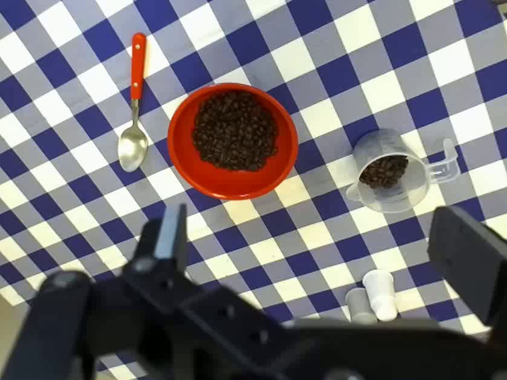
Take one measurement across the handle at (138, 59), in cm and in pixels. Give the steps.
Physical size ≈ 8.8 cm
Opposite edges: (137, 99), (139, 33)
Size in pixels = sqrt((139 - 137)^2 + (99 - 33)^2) = 66 px
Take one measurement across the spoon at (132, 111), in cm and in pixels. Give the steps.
Physical size ≈ 18.7 cm
Opposite edges: (132, 37), (132, 171)
Size in pixels = 171 - 37 = 134 px
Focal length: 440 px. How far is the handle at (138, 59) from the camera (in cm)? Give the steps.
Distance from the camera = focal length * physical size / size in pixels = 440 * 8.8 / 66 = 58.7 cm
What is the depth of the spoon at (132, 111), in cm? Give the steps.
Distance from the camera = focal length * physical size / size in pixels = 440 * 18.7 / 134 = 61.4 cm
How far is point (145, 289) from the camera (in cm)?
10.8
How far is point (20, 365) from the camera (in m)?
0.08
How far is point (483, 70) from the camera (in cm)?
53.4
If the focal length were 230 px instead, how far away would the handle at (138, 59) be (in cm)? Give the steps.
Distance from the camera = focal length * physical size / size in pixels = 230 * 8.8 / 66 = 30.7 cm
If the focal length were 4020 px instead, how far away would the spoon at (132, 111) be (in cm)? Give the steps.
Distance from the camera = focal length * physical size / size in pixels = 4020 * 18.7 / 134 = 561.0 cm
